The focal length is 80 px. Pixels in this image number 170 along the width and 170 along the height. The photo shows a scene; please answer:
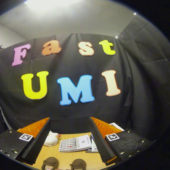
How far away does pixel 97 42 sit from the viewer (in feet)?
2.388

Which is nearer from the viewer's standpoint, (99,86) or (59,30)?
(99,86)

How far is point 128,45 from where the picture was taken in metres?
0.550

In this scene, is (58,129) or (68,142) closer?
(68,142)

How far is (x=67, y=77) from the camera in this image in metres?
0.705

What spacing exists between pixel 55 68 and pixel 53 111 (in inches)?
18.91

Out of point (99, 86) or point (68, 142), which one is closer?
point (68, 142)

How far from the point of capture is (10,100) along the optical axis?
576 mm

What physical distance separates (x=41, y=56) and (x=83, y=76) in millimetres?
524

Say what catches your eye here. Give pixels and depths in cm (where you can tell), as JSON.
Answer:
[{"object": "booklet", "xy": [75, 144], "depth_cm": 38.1}, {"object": "table", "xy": [68, 158]}]

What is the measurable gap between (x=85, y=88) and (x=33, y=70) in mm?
562

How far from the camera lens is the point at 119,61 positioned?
27.71 inches

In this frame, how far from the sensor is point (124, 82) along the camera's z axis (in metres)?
0.697

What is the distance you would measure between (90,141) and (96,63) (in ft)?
2.424

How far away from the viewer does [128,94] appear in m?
0.669

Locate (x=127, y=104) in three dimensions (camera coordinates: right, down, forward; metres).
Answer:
(0.427, 0.213, 0.671)

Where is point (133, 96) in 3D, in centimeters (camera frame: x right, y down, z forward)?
(45.5, 11.2, 61.2)

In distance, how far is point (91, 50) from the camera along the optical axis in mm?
724
